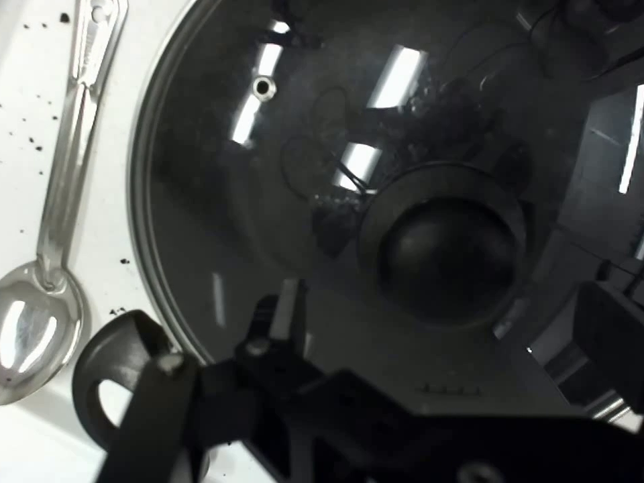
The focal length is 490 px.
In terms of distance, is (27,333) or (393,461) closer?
(393,461)

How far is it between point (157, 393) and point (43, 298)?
0.29 metres

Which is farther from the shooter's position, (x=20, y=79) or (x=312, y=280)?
(x=20, y=79)

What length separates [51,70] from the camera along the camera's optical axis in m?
0.32

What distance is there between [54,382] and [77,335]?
0.208ft

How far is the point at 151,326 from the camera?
253 mm

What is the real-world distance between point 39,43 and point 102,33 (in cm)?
4.1

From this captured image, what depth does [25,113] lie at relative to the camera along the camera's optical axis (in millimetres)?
325

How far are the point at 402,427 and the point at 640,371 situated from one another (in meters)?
0.08

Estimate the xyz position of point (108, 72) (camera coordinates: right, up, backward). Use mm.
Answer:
(-131, 104, -311)

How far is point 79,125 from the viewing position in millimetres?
321

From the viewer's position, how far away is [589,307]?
0.489 ft

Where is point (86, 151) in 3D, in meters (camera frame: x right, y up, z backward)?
(-0.152, 0.059, -0.328)

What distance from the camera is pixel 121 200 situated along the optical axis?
33.7cm

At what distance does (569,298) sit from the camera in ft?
0.81

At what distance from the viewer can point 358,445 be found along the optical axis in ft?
0.27

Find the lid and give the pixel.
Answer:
(210, 200)

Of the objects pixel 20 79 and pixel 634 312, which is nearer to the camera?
pixel 634 312
